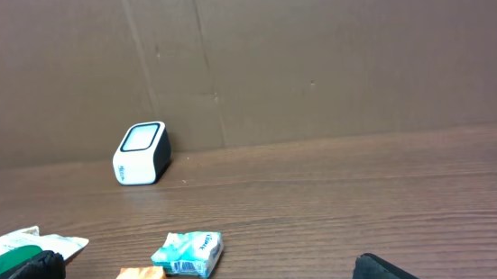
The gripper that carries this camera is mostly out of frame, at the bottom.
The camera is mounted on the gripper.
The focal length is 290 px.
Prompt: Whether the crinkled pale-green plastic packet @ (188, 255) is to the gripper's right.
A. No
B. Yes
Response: A

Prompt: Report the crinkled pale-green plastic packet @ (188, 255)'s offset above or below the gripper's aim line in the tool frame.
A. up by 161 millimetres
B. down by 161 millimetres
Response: B

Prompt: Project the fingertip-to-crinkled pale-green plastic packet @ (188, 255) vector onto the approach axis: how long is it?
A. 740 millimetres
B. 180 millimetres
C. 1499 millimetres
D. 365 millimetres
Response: B

